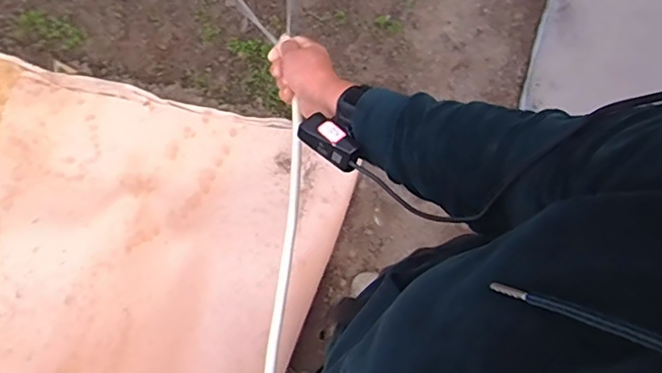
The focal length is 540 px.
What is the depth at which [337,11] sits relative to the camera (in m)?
1.680

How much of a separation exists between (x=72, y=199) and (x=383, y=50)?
1.017 metres

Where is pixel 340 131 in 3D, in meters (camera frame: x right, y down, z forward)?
(0.010, -0.058, 0.561)

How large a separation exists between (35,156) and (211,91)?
0.549m

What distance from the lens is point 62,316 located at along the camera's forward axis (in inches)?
54.92

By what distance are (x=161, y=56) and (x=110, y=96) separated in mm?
203

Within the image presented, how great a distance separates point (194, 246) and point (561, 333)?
1241 mm

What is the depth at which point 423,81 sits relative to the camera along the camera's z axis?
5.373 feet

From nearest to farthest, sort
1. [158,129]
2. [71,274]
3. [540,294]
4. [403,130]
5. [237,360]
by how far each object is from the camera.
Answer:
[540,294]
[403,130]
[237,360]
[71,274]
[158,129]

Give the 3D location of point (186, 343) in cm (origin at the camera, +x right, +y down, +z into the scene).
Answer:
(-33.6, 36.6, 125.4)

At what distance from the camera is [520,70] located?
163.1 centimetres

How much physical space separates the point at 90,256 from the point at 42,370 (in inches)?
11.86

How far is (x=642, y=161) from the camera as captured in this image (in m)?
0.248

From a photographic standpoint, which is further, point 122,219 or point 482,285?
point 122,219

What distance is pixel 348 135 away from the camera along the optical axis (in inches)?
21.98

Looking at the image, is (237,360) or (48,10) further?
(48,10)

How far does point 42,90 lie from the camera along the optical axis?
1.598m

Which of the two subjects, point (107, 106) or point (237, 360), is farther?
point (107, 106)

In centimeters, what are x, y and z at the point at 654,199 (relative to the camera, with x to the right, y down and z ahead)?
(13.8, 0.6, 23.0)

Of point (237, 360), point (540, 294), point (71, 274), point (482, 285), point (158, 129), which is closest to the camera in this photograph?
point (540, 294)

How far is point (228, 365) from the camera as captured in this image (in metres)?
1.210

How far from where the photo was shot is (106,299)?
1385 millimetres

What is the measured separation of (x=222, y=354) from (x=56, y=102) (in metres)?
0.931
